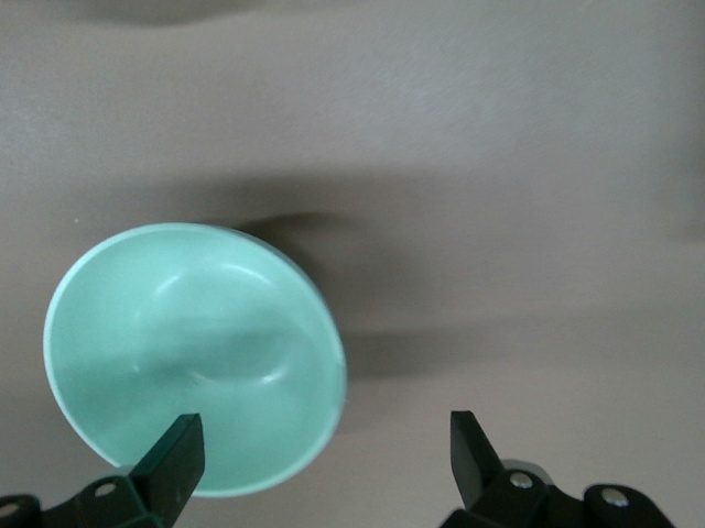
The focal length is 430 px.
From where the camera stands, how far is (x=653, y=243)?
222 millimetres

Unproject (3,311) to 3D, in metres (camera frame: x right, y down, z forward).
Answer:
(-0.202, 0.027, 0.243)

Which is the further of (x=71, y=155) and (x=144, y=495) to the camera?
(x=71, y=155)

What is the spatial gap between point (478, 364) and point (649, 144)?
0.470ft

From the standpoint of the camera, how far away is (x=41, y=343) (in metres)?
0.25

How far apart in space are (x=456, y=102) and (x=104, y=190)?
0.19 m

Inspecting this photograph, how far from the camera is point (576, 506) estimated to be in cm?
10.0

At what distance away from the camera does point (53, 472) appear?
271mm

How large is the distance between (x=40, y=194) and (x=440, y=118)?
21.2 cm

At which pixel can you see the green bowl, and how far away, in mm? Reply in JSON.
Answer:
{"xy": [194, 353], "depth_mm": 241}

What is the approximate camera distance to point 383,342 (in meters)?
0.24

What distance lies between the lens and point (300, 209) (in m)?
0.22

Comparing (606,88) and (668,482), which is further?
(668,482)

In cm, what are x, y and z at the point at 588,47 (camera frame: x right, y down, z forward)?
(10.9, -10.2, 19.7)

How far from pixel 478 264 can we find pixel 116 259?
180 mm

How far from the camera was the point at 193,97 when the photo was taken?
20.9cm

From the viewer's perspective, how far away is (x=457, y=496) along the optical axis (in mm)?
267

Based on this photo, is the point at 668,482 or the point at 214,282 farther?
the point at 668,482
